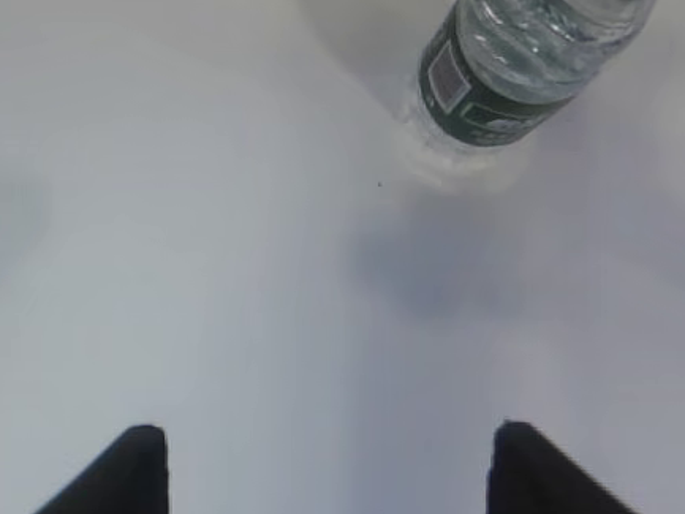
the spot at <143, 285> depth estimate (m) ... 0.34
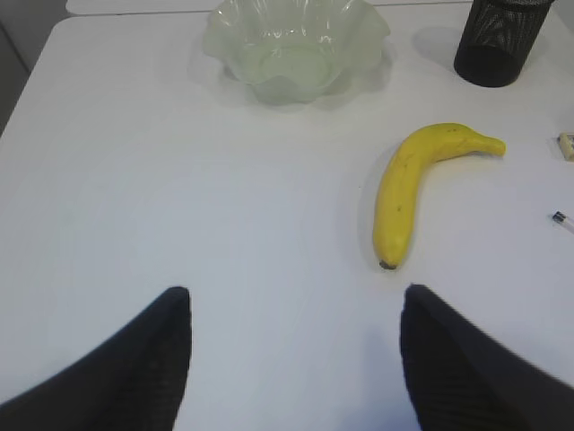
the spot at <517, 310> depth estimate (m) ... 0.36
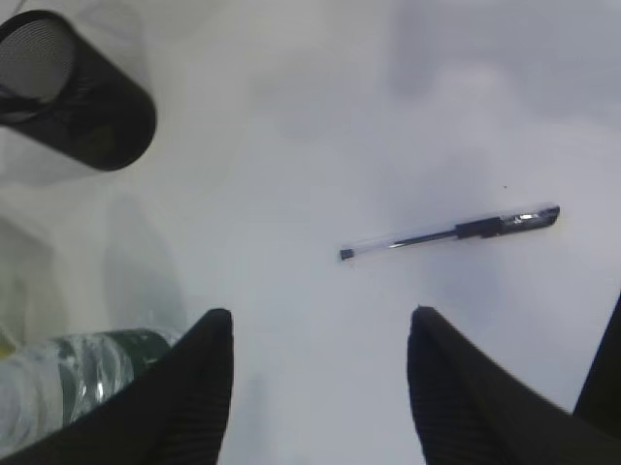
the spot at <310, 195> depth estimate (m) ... 0.36
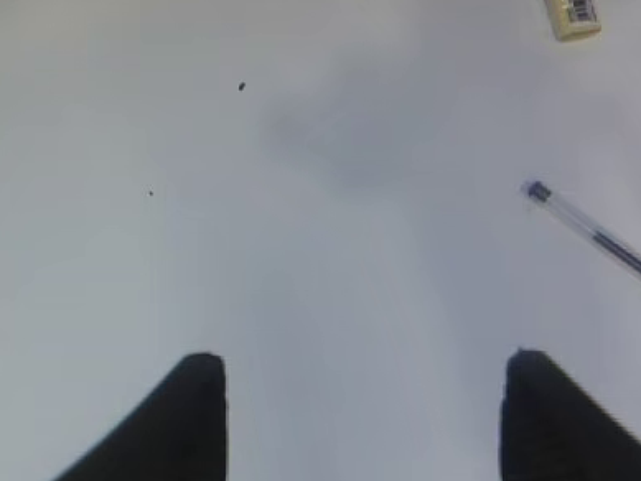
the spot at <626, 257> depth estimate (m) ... 0.40
